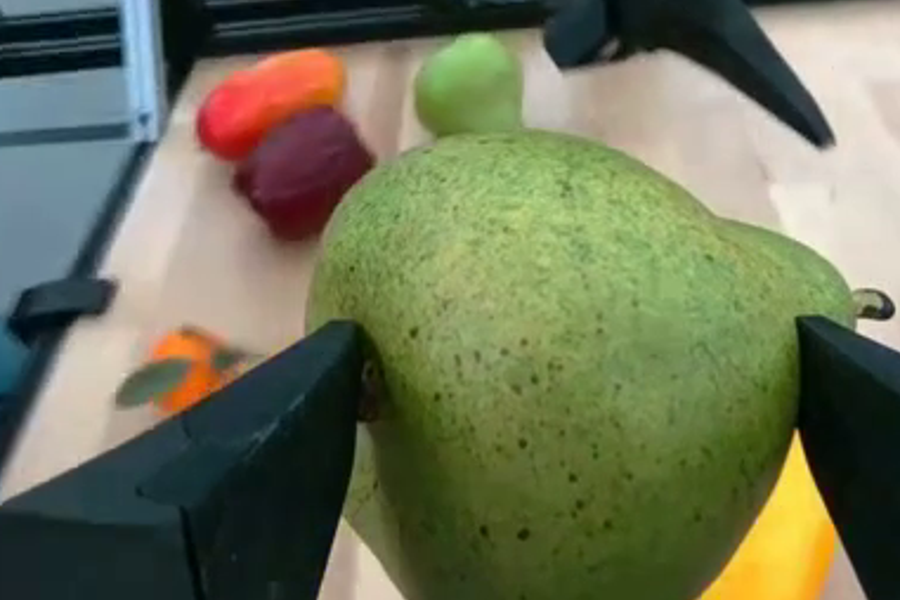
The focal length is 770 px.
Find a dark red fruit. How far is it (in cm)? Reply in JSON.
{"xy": [308, 161], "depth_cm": 44.7}
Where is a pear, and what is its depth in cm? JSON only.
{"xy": [575, 310], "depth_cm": 9.1}
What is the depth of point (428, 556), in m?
0.10
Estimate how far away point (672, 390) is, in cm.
8.9
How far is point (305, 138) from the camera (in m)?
0.45
